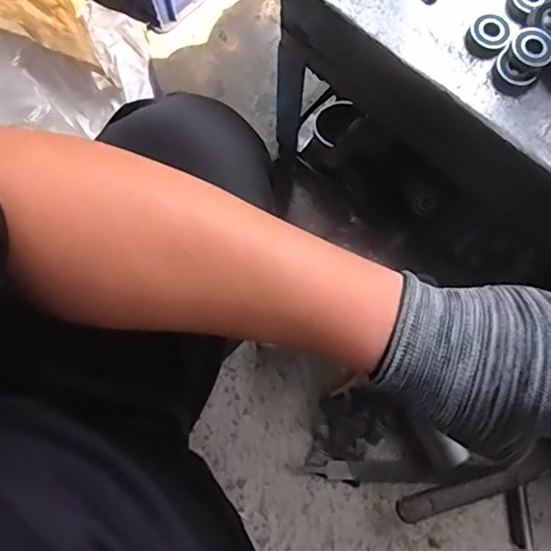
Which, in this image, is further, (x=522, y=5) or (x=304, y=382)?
(x=304, y=382)

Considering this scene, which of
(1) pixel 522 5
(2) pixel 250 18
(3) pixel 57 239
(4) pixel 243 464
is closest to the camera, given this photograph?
(3) pixel 57 239

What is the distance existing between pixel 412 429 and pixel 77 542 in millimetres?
586

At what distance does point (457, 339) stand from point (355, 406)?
1.777 ft

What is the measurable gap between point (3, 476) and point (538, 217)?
0.69 metres

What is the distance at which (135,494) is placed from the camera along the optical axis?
345 millimetres

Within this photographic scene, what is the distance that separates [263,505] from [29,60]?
2.349 feet

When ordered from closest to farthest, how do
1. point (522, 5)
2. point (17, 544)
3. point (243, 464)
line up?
point (17, 544), point (522, 5), point (243, 464)

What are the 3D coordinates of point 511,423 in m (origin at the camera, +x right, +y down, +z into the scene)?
(0.118, 0.072, 0.295)

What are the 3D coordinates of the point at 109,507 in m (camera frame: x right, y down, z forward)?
(-0.087, 0.119, 0.320)

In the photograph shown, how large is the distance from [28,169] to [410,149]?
0.60 m

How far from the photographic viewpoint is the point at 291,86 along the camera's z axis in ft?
2.12

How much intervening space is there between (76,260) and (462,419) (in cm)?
21.9

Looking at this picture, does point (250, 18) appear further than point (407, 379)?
Yes

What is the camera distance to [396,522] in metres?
0.83

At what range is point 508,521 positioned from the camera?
81.3cm

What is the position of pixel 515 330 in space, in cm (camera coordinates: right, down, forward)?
(12.6, 2.7, 30.1)

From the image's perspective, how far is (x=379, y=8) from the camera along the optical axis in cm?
45.4

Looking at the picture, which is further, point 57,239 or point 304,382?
point 304,382

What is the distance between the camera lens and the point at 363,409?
820 mm

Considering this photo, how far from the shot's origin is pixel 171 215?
30.5 centimetres

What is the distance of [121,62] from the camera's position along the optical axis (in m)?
0.86

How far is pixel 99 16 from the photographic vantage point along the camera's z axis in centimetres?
79.7
